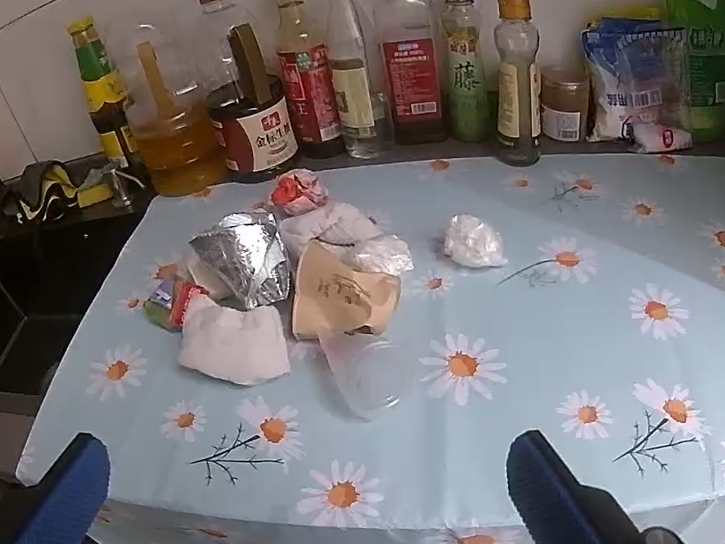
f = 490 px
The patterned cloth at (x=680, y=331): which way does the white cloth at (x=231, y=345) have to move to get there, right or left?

right

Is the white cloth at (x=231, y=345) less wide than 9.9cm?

yep

